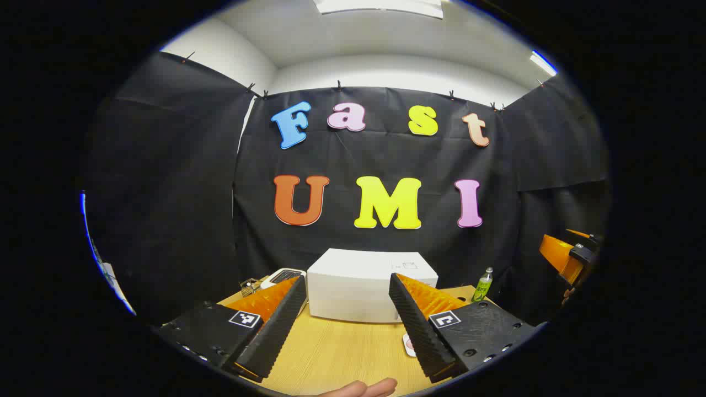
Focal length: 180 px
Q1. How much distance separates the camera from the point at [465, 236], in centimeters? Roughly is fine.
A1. 76 centimeters.

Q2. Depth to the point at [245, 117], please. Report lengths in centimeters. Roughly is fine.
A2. 86 centimeters.

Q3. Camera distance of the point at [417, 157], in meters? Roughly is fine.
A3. 0.86 meters.

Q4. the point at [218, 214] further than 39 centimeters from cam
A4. Yes.

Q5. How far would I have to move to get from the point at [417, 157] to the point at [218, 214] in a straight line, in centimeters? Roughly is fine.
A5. 111 centimeters.

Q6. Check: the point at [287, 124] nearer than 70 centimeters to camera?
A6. No.

